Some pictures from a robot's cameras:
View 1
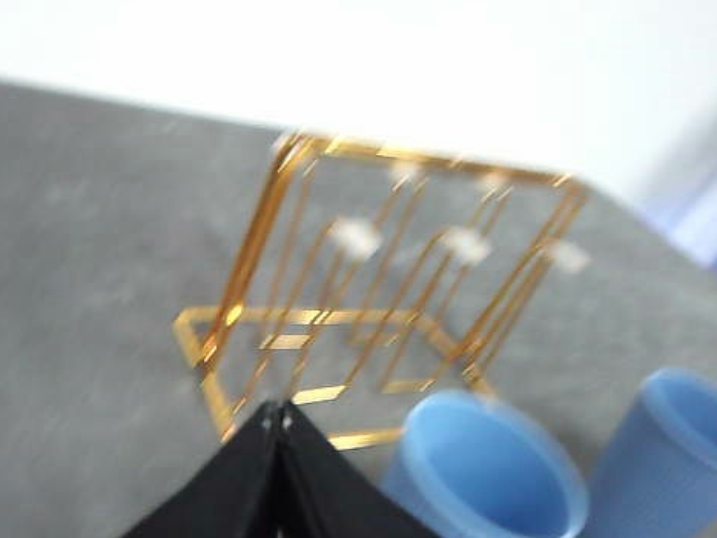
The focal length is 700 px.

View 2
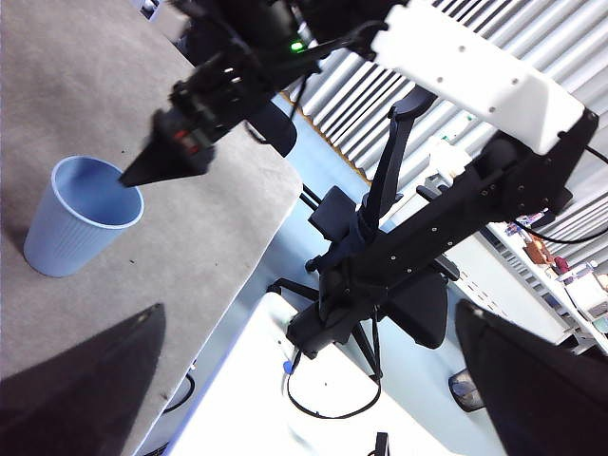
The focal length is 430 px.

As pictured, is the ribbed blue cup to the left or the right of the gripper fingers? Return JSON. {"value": "left"}
